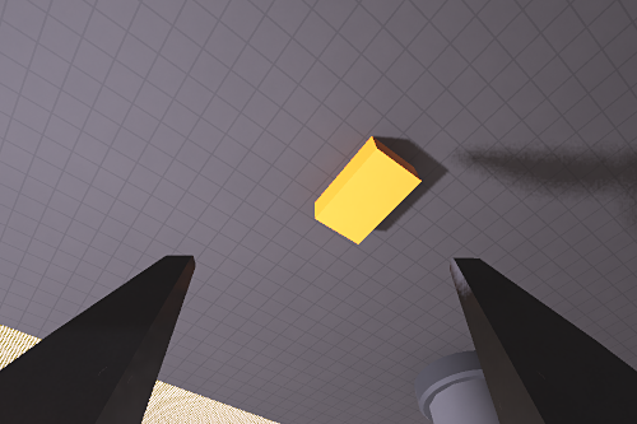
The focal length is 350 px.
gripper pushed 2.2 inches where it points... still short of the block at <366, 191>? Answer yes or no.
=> Yes
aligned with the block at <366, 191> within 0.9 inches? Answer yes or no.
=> No
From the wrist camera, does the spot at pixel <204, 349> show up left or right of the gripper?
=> Left
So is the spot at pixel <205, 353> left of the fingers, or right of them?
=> Left
